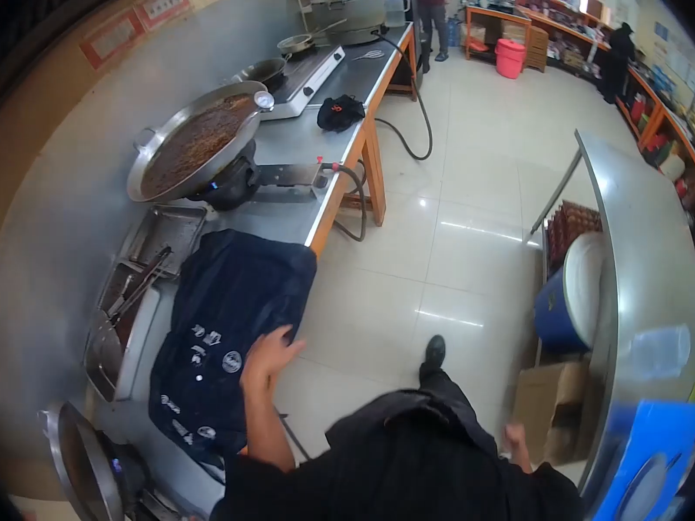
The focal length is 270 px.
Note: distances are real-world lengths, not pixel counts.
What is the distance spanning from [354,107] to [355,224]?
962 mm

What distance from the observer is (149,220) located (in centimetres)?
95.1

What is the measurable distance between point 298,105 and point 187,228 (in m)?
0.71

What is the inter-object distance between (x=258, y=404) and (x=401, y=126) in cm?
243.9

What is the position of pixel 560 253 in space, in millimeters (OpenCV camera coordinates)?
(1116, -43, 1074)

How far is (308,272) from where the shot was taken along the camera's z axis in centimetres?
73.1

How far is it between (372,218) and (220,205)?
3.310ft

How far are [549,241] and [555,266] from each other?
0.20 meters

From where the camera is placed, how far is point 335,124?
0.92 m

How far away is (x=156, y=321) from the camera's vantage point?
75.5 cm

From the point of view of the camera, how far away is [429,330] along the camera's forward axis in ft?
4.60

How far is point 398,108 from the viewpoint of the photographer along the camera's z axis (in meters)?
2.31

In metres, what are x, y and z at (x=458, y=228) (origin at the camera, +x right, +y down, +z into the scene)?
(0.743, -0.217, 1.679)

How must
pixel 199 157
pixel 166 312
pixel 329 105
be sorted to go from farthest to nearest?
1. pixel 329 105
2. pixel 166 312
3. pixel 199 157

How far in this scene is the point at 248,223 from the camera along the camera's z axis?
0.84 m

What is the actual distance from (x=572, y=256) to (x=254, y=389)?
1.12 m

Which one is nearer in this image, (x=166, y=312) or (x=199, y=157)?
(x=199, y=157)

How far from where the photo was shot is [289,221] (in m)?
0.80

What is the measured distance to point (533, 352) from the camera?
1087 millimetres

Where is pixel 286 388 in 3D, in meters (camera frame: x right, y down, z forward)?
(-0.344, 0.715, 1.352)

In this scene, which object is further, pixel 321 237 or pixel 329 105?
pixel 329 105

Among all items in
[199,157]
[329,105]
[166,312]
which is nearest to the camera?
[199,157]
